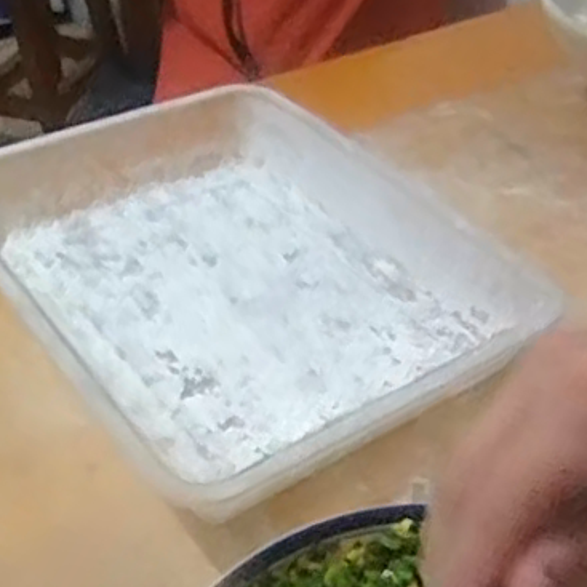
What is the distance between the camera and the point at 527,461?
23.2 centimetres

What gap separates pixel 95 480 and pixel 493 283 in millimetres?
235

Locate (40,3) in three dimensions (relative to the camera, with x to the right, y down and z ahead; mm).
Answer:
(-632, -726, 2465)

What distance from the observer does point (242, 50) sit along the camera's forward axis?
4.075 feet

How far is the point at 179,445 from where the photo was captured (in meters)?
0.453

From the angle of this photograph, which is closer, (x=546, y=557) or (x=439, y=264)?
(x=546, y=557)

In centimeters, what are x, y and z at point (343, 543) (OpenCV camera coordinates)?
(1.8, 9.1, 32.5)

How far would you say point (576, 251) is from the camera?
1.941 feet

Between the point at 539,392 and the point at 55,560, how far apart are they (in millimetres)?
255

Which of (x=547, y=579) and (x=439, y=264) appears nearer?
(x=547, y=579)

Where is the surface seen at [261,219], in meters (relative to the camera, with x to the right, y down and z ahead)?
(-0.020, -0.048, 0.615)

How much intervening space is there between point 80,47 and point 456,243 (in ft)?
7.517

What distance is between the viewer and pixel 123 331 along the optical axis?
0.520 metres

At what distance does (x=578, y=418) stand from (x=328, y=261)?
355 millimetres

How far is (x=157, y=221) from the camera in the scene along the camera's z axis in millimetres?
612

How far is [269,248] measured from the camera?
0.587m

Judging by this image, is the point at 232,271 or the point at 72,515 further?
the point at 232,271

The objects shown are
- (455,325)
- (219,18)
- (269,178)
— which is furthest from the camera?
(219,18)

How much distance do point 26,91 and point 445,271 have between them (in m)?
1.965

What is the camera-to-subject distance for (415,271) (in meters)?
0.551

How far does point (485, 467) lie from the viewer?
242mm

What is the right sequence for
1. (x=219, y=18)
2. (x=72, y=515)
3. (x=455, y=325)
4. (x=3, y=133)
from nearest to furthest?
(x=72, y=515)
(x=455, y=325)
(x=219, y=18)
(x=3, y=133)
